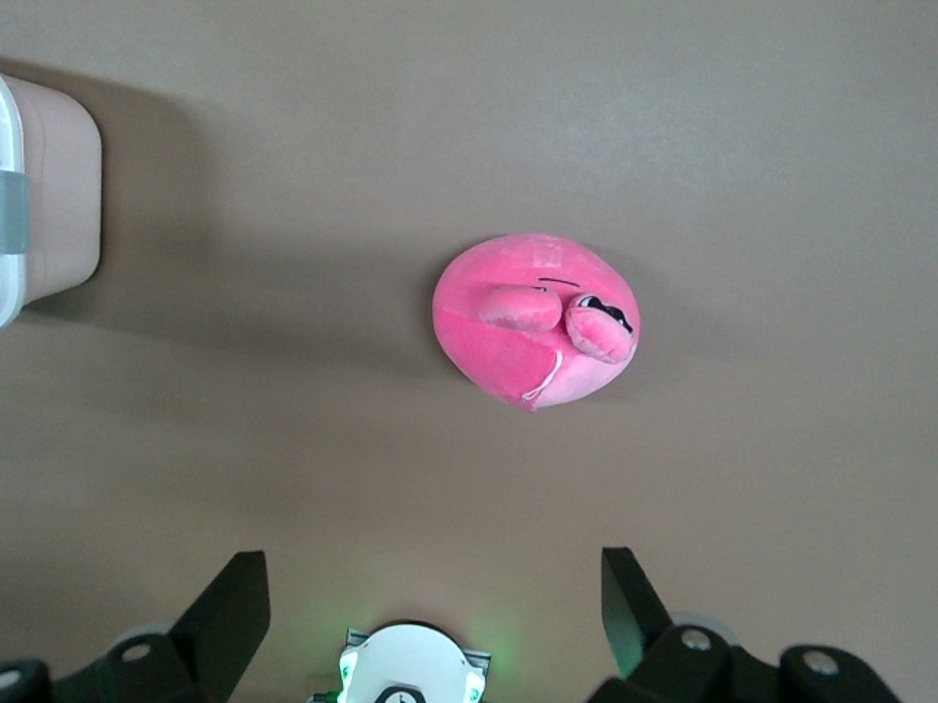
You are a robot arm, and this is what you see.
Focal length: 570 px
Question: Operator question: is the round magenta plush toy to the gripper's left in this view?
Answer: No.

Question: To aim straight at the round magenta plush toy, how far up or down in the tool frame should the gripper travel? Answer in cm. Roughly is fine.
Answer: up: 6

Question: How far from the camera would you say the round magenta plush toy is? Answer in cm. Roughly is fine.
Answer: 40

